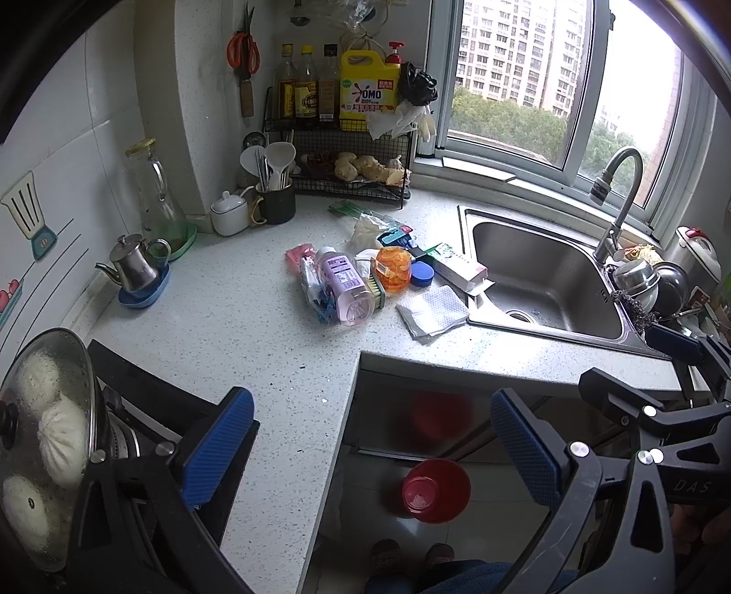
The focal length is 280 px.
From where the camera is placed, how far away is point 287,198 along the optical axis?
1.887 ft

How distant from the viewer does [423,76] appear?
1.659 ft

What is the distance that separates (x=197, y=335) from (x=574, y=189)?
3.669 ft

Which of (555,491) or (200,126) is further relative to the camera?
(200,126)

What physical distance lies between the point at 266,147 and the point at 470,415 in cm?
77.4

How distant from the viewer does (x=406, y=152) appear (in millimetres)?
690

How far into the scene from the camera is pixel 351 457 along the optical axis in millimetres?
970

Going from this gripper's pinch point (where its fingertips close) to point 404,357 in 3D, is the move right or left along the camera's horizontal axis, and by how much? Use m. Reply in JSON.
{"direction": "right", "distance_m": 0.050}

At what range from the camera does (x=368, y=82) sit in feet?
1.639

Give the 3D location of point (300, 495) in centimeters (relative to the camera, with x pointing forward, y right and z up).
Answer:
(25.9, -7.9, -21.4)

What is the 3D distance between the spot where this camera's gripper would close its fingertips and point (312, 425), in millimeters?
230

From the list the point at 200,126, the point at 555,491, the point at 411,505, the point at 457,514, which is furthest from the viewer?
the point at 411,505

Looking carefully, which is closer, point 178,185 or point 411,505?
point 178,185

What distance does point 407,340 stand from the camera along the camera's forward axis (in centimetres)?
41.2

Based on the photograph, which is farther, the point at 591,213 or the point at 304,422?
the point at 591,213

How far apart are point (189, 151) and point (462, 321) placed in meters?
0.642

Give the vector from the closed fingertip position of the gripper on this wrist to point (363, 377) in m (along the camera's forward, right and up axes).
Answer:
(0.330, -0.010, -0.084)

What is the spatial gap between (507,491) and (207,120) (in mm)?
1571

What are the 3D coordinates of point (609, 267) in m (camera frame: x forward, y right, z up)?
(0.601, 0.713, 0.116)

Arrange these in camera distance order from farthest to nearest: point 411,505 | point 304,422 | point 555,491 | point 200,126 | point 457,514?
point 411,505
point 457,514
point 200,126
point 304,422
point 555,491

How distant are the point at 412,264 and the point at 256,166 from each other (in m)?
0.434

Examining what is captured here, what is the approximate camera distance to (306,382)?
358 mm

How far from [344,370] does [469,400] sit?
0.272m

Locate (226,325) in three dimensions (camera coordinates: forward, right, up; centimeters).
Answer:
(41.1, -23.3, -3.0)

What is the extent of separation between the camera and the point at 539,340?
0.418 m

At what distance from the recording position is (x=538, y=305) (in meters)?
0.754

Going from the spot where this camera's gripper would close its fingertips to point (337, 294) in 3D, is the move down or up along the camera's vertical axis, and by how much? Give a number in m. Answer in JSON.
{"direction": "up", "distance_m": 0.051}
